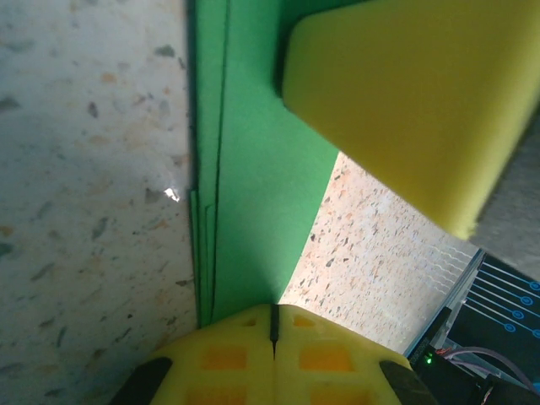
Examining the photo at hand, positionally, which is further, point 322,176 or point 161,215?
point 322,176

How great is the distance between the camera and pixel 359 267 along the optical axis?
0.453ft

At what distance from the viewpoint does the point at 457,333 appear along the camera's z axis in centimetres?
69.4

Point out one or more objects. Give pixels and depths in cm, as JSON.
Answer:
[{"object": "sheet", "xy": [261, 169], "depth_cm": 6.7}]

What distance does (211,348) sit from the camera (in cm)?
6.8

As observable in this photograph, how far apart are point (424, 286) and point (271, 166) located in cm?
25.8

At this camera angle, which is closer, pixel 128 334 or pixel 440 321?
pixel 128 334

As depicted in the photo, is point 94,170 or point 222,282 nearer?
point 94,170

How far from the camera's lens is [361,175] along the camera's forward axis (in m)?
0.106

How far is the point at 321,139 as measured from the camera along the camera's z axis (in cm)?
7.7

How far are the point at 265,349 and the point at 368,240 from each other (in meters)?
0.080

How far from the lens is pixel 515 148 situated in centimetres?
4.0

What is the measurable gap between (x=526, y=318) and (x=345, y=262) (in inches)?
26.72

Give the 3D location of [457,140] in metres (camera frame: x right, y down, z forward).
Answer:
(0.024, -0.008, 0.042)

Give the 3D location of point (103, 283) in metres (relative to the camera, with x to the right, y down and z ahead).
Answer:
(-0.027, 0.013, 0.053)

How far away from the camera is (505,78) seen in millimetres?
37

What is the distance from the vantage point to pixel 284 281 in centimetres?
9.4
